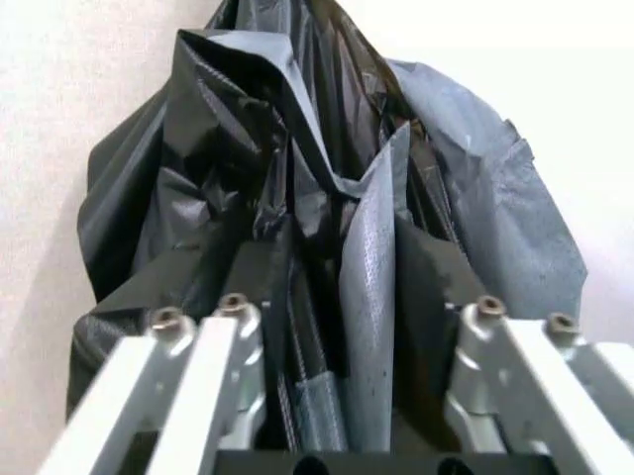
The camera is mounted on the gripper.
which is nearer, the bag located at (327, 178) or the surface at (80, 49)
The bag located at (327, 178)
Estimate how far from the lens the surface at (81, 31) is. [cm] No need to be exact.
20 centimetres
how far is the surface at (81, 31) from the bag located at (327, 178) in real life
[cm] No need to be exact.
18 centimetres
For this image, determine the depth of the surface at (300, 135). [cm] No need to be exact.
15 centimetres
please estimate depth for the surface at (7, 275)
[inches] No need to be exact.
9 inches
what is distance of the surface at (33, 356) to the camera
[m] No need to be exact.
0.25 metres
